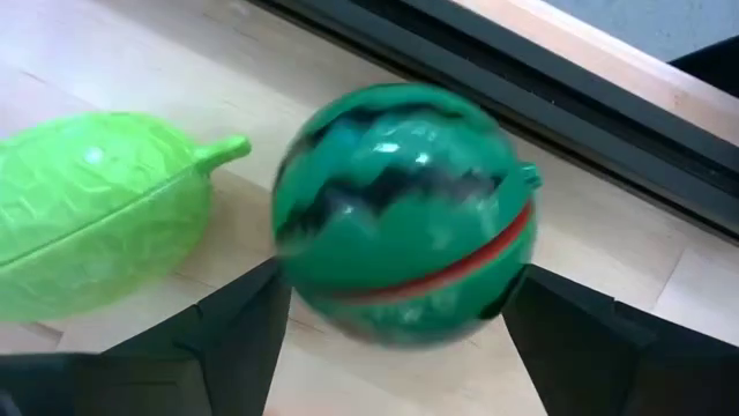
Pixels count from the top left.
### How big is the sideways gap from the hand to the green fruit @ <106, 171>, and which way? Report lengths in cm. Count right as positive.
-7.0

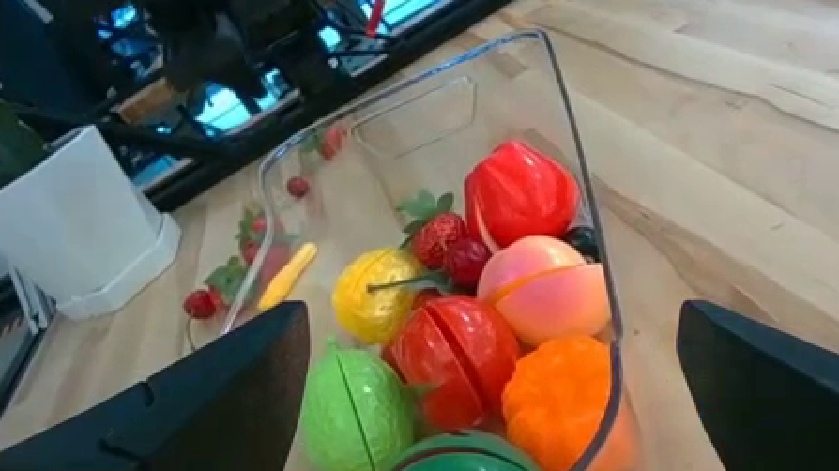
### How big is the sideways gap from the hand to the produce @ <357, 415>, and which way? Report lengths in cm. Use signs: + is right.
-4.9

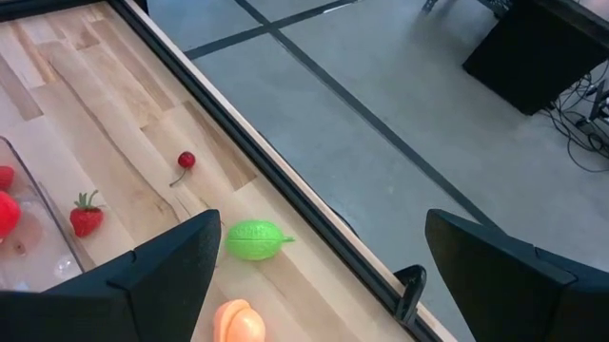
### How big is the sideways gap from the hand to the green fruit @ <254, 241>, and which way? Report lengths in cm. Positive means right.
-6.7

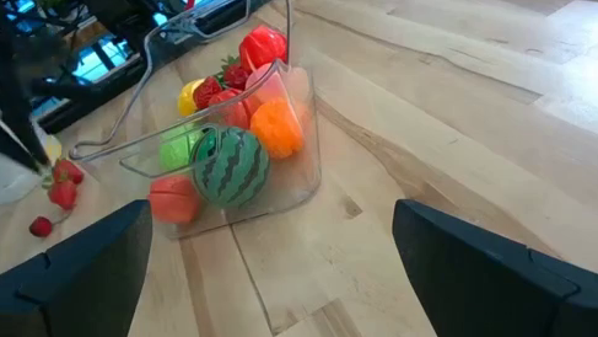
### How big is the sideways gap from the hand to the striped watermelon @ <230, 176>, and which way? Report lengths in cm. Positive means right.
-2.3

